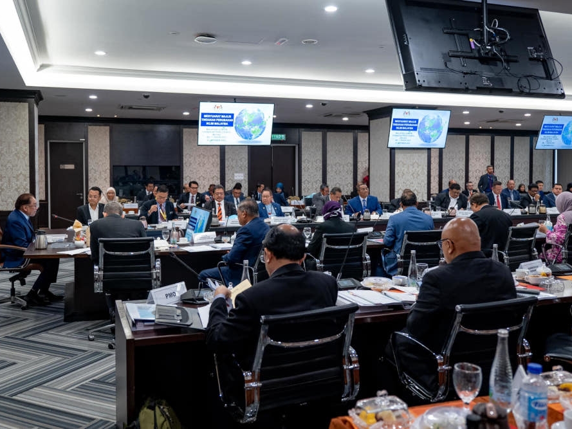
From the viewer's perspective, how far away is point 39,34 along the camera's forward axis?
6.75 metres

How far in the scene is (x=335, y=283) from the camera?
93.7 inches

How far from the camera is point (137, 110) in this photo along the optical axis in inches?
474

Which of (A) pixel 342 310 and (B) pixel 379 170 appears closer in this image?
(A) pixel 342 310

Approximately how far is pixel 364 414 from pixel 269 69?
310 inches

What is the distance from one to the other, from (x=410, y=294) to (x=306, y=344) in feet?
3.36

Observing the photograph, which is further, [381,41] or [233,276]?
[381,41]

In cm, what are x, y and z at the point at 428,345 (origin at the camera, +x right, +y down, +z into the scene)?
(62, 57, 241)

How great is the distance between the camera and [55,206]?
45.2 feet

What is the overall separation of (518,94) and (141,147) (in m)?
11.3

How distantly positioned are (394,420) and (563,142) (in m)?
12.6

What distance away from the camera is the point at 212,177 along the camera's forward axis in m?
14.7

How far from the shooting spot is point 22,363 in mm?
4264

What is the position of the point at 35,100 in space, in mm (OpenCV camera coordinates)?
(-4119, -1880, 9250)

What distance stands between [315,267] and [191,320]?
264cm

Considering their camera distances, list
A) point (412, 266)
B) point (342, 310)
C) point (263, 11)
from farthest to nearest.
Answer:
point (263, 11)
point (412, 266)
point (342, 310)

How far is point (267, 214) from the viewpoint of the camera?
869 cm

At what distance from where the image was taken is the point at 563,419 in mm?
1426

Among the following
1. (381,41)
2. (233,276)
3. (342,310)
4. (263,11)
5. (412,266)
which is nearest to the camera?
(342,310)

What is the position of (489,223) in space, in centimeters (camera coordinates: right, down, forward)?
(200, 9, 543)

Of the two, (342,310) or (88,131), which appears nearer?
(342,310)

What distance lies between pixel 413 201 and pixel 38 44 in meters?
5.15

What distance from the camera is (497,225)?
542 cm
